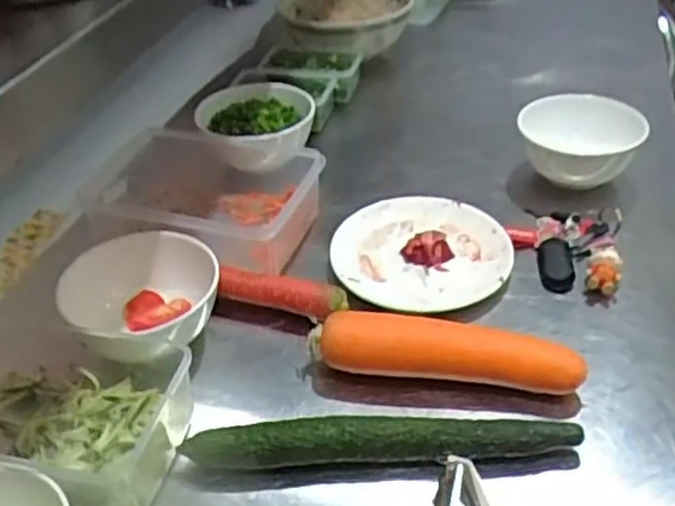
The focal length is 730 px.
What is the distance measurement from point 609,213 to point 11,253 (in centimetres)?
63.1

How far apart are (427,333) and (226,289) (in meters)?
0.202

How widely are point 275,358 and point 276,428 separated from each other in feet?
0.380

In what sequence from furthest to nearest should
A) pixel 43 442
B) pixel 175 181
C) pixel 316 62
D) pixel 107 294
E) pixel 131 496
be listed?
1. pixel 316 62
2. pixel 175 181
3. pixel 107 294
4. pixel 43 442
5. pixel 131 496

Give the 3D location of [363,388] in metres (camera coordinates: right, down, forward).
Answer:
(0.021, 0.112, 0.605)

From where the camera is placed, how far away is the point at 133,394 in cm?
60.0

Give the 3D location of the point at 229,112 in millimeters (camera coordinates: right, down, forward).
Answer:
(-134, -175, 910)

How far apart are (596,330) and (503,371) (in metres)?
0.116

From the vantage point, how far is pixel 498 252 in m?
0.724

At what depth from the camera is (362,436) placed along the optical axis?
1.741 ft

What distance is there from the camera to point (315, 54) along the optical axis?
111.1 cm

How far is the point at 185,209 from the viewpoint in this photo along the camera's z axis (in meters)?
0.879

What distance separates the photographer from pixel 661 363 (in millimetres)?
616

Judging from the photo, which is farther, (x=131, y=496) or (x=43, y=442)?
(x=43, y=442)

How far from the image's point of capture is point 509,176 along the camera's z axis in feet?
2.842

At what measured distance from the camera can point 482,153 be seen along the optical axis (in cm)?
89.9

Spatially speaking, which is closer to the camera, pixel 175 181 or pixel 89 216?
pixel 89 216

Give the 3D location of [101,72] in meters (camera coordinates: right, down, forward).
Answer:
(-0.297, -0.227, 0.923)

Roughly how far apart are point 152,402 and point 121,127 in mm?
618

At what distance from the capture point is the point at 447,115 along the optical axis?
1046 mm

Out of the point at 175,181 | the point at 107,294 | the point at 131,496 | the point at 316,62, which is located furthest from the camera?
the point at 316,62

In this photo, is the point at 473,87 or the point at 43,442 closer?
the point at 43,442

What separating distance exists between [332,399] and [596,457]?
211 millimetres
